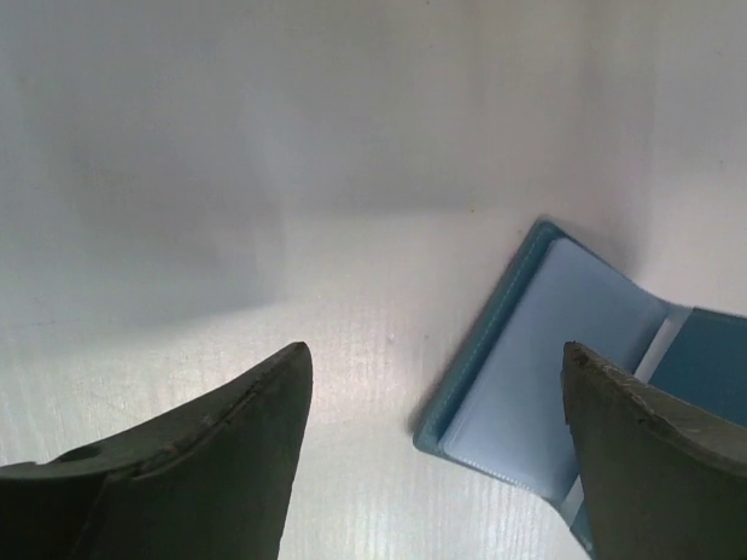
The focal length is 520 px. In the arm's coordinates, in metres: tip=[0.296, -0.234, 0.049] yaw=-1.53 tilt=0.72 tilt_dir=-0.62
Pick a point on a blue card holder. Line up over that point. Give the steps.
Blue card holder: at (727, 361)
Spot straight below the gripper: (380, 307)
Offset right in the image ≈ 0.110 m
Offset up in the image ≈ -0.021 m
Image right, in the arm's axes = (cos(yaw), sin(yaw)) = (cos(-1.53), sin(-1.53)) = (0.041, -0.999)
Image up, in the arm's axes = (-sin(yaw), cos(yaw)) = (0.999, 0.041)
Move = offset right × image right + offset up × image up = 0.110 × (0.041, -0.999) + (-0.021) × (0.999, 0.041) = (-0.016, -0.111) m
Goal = tip + move = (0.296, -0.234) + (-0.016, -0.111) = (0.280, -0.345) m
Distance to move = √((-0.016)² + (-0.111)²) = 0.112 m
Lined up already (within 0.02 m)? 0.112 ≥ 0.02, so no
